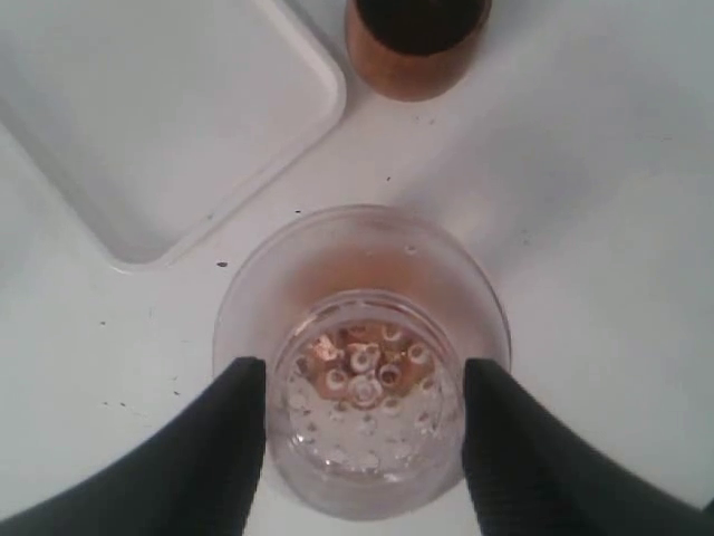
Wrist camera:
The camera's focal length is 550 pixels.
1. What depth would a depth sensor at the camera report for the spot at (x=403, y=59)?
Around 247 millimeters.
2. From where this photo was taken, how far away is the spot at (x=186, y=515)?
Estimated at 69 millimeters.
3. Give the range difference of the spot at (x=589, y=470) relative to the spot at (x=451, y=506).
Roughly -247 millimeters.
